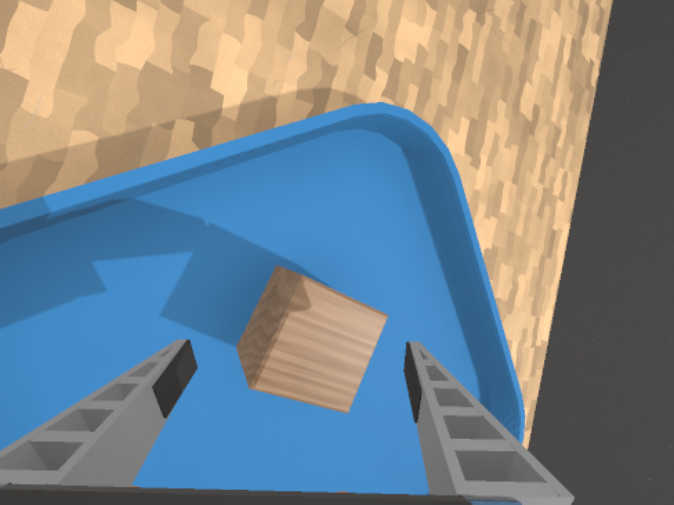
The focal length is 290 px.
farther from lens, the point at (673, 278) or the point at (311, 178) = point at (673, 278)
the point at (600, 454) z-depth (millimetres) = 429
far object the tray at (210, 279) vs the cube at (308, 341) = tray
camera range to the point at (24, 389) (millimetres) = 125
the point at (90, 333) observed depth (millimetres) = 133
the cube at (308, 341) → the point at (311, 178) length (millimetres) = 94
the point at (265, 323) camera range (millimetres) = 134
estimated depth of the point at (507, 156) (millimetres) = 248
